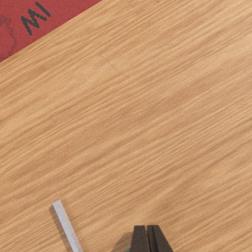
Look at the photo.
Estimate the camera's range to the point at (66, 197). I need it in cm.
About 12.5 cm.
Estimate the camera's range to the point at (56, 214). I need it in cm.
About 12.4 cm.
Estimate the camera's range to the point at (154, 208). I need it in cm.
About 11.8 cm.
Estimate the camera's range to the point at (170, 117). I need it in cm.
About 12.4 cm.
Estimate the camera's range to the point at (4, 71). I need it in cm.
About 14.2 cm.
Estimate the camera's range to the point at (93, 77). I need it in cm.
About 13.3 cm.
